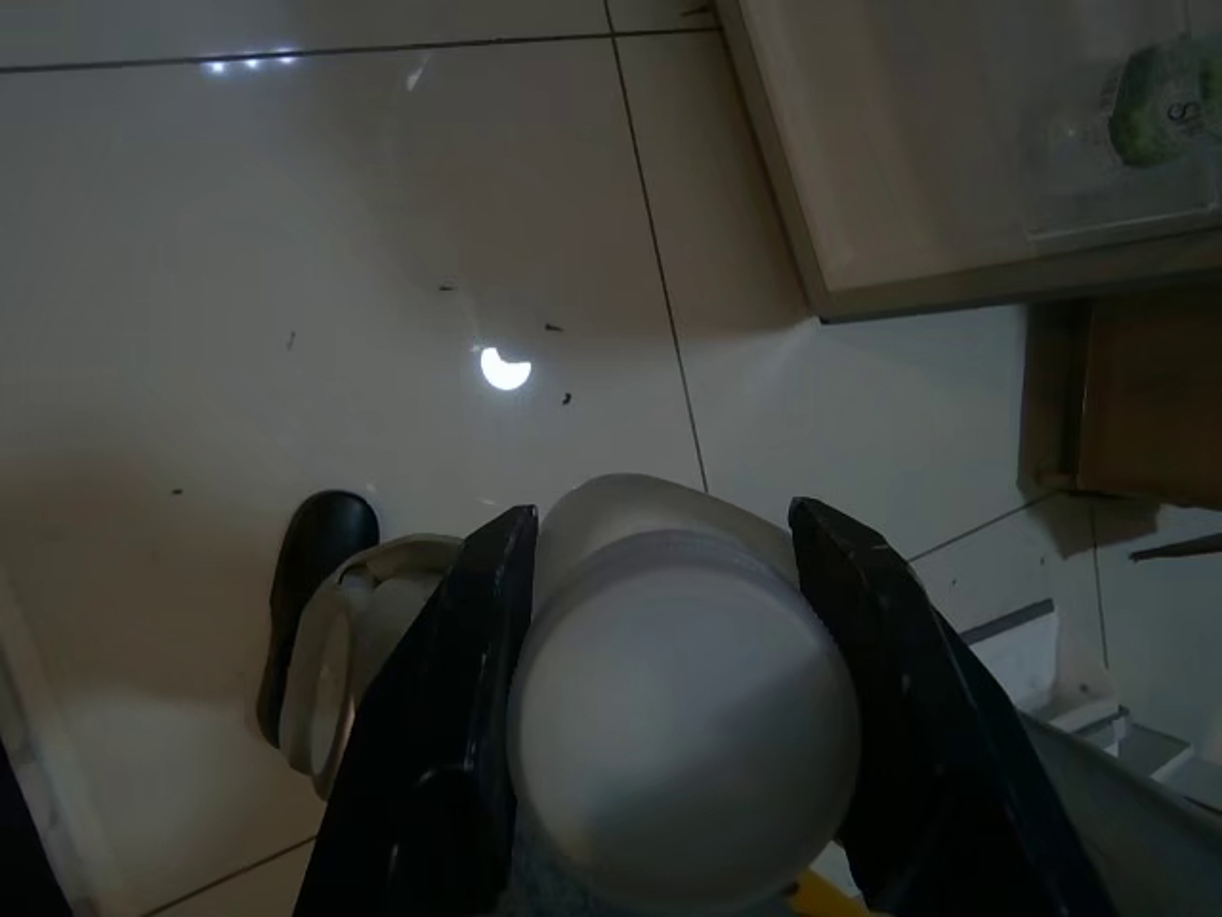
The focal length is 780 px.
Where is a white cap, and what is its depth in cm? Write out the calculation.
Pixel: (678, 709)
Opposite edges: (516, 672), (859, 727)
Size in pixels = sqrt((859 - 516)^2 + (727 - 672)^2) = 347 px
Actual size: about 3.4 cm
Depth = focal length * actual size / size in pixels = 780 * 3.4 / 347 = 7.6 cm
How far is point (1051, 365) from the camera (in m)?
0.941
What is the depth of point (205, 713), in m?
0.580
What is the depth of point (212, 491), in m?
0.573
